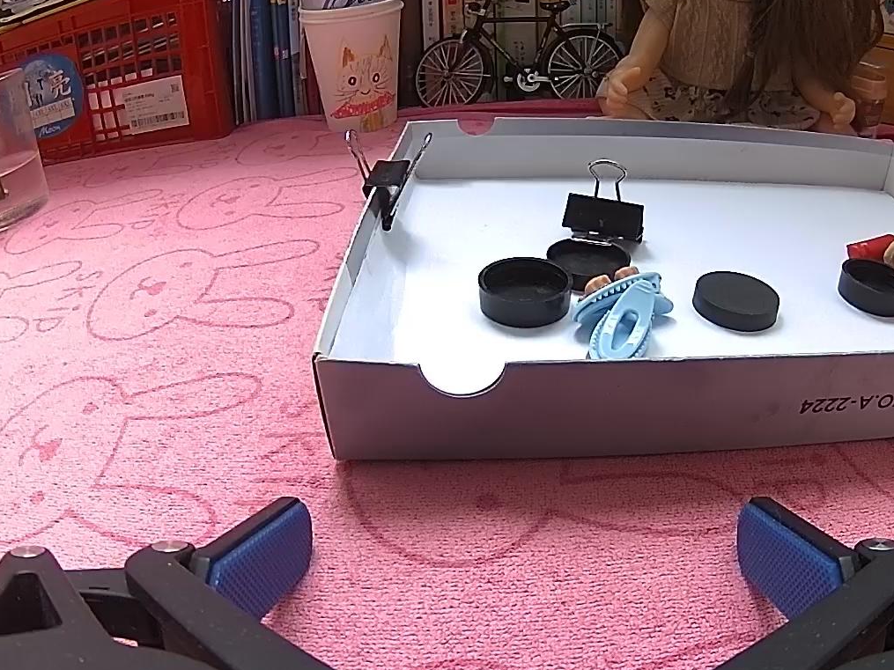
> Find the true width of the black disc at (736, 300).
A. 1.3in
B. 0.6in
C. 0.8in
A
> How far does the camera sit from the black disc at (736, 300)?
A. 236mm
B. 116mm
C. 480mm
A
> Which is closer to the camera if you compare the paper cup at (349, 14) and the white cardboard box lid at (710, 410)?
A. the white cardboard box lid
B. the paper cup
A
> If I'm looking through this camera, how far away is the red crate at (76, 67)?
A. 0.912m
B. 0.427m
B
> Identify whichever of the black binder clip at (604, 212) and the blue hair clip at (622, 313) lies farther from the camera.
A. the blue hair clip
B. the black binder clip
B
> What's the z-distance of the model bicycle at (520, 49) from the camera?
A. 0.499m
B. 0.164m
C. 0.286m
A
